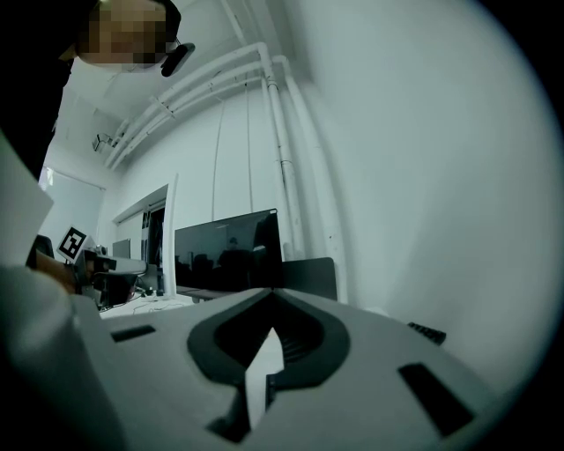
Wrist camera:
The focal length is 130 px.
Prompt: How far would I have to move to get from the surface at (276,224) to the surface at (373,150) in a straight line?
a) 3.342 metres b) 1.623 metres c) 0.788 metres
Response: c)

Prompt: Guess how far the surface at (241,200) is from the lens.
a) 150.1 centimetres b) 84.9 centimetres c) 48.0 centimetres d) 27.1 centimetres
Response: b)

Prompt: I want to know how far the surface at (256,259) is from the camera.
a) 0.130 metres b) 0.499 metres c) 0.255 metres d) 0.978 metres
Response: b)

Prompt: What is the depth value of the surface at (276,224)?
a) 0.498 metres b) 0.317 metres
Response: a)

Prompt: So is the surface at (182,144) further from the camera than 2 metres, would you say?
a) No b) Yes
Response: a)

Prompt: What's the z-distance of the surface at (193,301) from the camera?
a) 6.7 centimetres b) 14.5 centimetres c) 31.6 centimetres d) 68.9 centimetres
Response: d)

